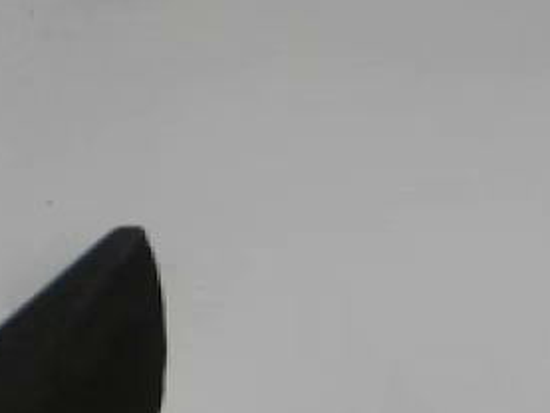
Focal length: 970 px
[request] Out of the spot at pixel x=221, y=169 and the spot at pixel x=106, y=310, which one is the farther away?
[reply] the spot at pixel x=221, y=169
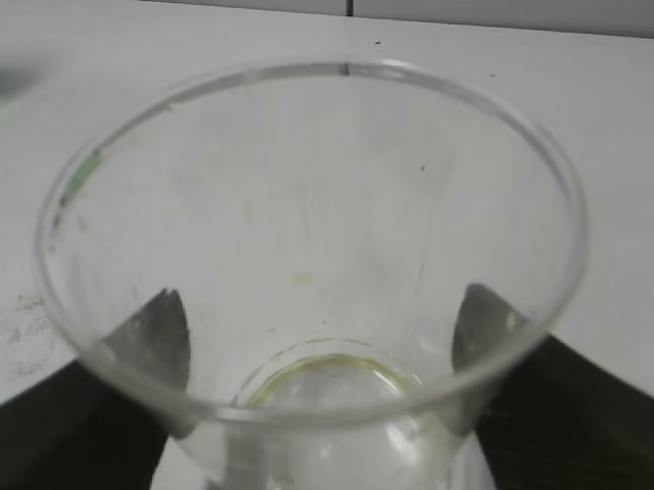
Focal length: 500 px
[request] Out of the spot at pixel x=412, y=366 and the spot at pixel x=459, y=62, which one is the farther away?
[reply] the spot at pixel x=459, y=62
